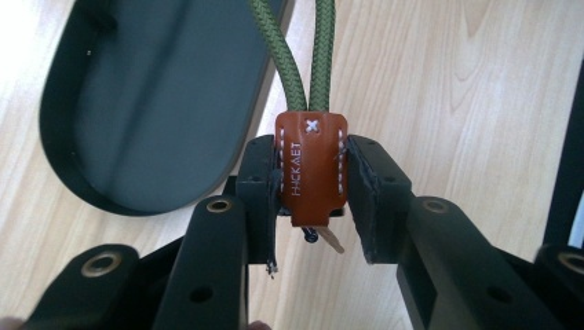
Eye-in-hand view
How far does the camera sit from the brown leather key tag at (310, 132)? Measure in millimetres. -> approx. 95 mm
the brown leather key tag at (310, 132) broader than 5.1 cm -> nope
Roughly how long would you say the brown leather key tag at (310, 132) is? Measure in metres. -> approx. 0.037 m
